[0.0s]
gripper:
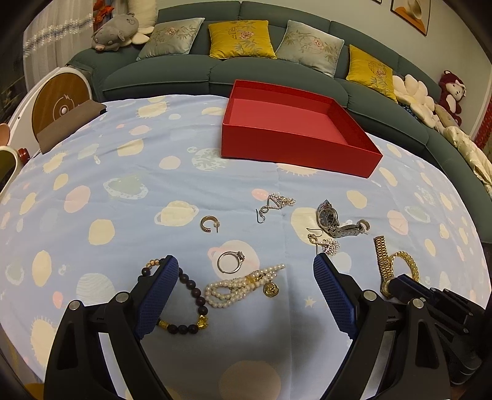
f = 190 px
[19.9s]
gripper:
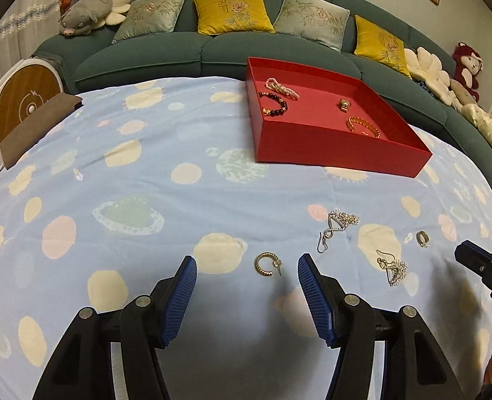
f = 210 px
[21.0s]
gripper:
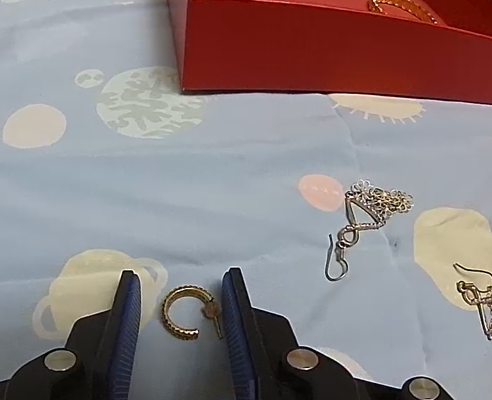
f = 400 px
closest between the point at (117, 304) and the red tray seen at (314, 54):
The point at (117, 304)
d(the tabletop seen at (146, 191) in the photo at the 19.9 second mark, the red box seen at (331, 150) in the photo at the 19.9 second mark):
0.184 metres
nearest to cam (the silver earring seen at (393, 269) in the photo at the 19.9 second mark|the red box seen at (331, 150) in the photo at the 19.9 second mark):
The silver earring
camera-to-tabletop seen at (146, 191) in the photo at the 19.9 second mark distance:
0.176 metres
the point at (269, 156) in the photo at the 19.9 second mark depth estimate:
0.203 metres
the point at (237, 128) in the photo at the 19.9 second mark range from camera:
0.245 metres
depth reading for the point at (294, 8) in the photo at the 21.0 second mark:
0.154 metres
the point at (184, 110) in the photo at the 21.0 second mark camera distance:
0.177 metres
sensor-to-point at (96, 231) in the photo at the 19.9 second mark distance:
0.144 metres
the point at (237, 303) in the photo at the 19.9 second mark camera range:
0.126 metres
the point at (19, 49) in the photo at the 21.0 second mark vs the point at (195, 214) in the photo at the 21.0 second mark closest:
The point at (195, 214) in the photo at the 21.0 second mark
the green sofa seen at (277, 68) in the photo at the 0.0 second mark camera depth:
0.792 metres
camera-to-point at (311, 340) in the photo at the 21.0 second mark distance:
0.126 metres
